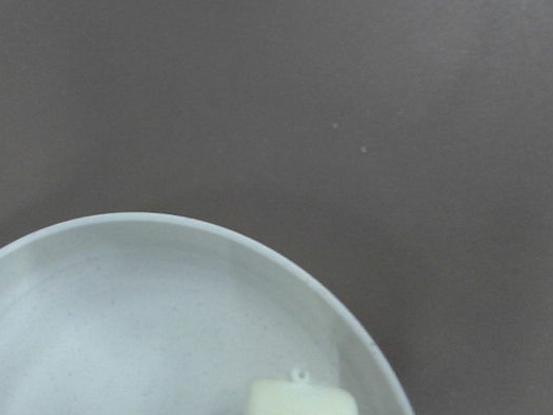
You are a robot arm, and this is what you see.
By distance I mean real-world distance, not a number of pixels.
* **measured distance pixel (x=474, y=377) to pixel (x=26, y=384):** 17.5 cm
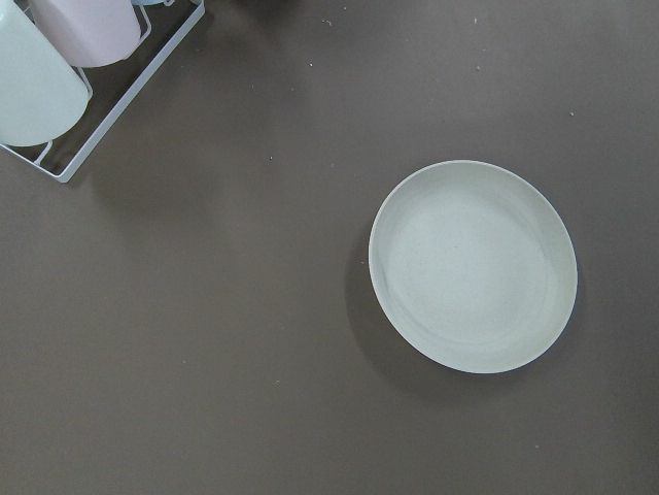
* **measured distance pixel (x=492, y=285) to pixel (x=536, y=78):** 24.1 cm
